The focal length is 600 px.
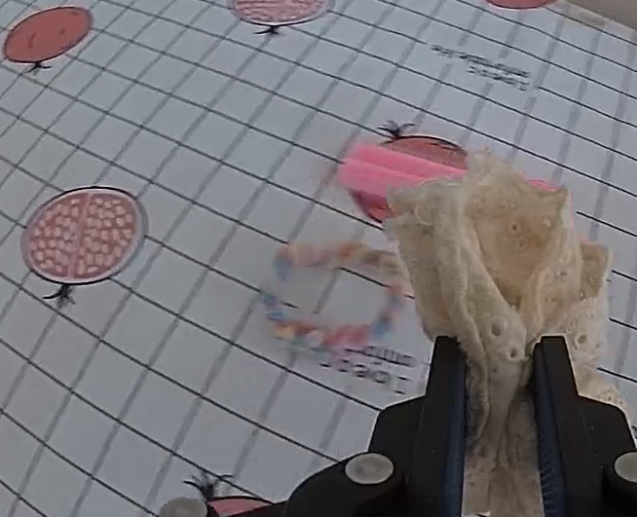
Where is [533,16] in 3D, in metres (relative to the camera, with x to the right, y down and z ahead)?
(0.152, -0.179, 0.393)

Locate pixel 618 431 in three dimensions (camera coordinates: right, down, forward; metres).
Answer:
(0.046, 0.029, 0.084)

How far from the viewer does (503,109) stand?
1.137 feet

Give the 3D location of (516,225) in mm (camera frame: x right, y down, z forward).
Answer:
(39, -6, 114)

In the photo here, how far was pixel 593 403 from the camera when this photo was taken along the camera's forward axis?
0.090 meters

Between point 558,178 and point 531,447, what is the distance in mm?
250

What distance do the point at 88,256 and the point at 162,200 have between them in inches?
1.99

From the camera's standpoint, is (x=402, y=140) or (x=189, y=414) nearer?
(x=189, y=414)

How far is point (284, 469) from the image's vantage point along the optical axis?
0.809 ft

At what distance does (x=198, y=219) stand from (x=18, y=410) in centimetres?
13.6

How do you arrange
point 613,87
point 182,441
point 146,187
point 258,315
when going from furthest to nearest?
point 613,87, point 146,187, point 258,315, point 182,441

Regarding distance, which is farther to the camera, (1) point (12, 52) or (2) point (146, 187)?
(1) point (12, 52)

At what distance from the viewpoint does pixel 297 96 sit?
0.350m

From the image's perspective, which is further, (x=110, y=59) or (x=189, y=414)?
(x=110, y=59)

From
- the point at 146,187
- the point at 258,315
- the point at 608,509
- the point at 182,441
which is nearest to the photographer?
the point at 608,509

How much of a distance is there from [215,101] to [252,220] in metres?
0.089

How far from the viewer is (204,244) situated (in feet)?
0.987

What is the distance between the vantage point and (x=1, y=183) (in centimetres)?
32.1

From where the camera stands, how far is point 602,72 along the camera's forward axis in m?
0.366

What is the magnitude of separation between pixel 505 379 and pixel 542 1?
1.280 feet

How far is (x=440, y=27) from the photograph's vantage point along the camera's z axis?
1.261ft

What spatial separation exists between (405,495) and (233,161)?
0.267 m

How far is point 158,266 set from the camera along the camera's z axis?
0.295 m
